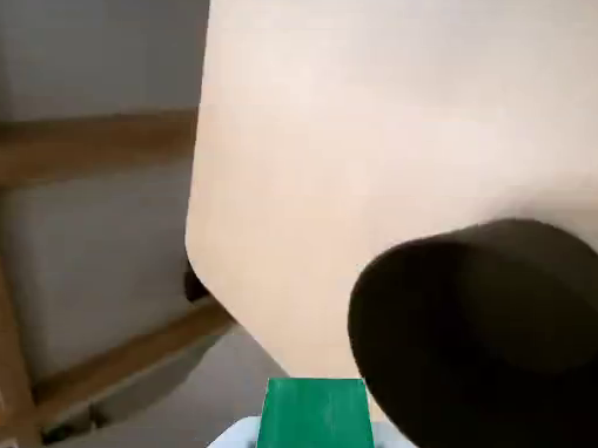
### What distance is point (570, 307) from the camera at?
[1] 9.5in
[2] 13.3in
[1]

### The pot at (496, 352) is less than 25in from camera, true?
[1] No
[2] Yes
[2]

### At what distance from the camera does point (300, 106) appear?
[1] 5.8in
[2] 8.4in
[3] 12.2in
[3]

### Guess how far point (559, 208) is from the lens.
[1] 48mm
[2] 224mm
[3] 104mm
[2]

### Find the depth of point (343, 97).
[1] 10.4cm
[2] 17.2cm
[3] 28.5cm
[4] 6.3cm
[3]

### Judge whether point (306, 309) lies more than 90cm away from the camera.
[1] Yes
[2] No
[2]

